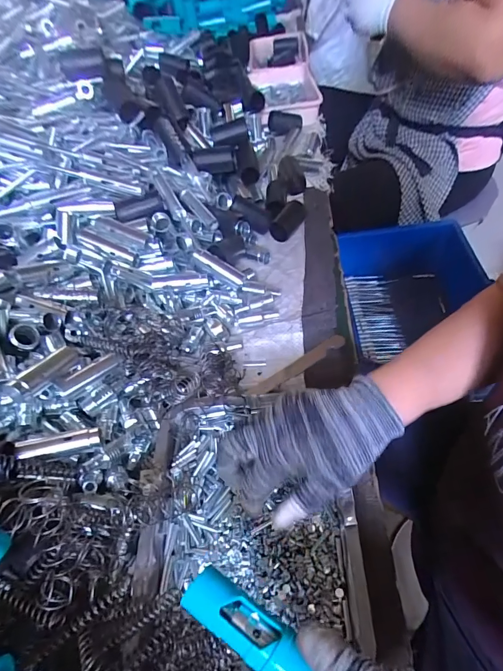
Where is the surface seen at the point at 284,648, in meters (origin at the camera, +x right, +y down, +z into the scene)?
(0.019, 0.182, 0.184)

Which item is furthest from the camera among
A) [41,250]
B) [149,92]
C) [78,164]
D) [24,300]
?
[149,92]

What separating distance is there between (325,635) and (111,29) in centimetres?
112.8

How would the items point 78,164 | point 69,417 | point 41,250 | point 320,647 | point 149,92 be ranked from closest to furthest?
1. point 320,647
2. point 69,417
3. point 41,250
4. point 78,164
5. point 149,92

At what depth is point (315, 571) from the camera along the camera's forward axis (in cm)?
27.6

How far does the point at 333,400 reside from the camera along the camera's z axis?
28.6cm

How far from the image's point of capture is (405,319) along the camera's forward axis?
3.158 feet

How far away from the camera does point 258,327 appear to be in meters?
0.487

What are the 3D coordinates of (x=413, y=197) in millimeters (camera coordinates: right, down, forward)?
(388, -310, 915)

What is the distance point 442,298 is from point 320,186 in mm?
507

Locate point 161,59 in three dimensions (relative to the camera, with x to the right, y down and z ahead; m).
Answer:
(-0.195, -0.608, 1.001)

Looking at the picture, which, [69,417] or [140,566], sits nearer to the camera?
[140,566]

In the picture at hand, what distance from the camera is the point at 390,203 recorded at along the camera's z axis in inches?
36.42

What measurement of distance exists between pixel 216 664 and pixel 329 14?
1.849 m

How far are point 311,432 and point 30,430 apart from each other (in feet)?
0.925

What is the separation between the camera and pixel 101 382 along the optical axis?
1.289 feet

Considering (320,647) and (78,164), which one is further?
(78,164)

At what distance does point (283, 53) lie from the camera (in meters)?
1.077

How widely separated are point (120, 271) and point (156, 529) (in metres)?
0.315

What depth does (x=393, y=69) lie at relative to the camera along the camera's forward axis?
90.8cm

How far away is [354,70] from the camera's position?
64.85 inches

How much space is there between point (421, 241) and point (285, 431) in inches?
32.02
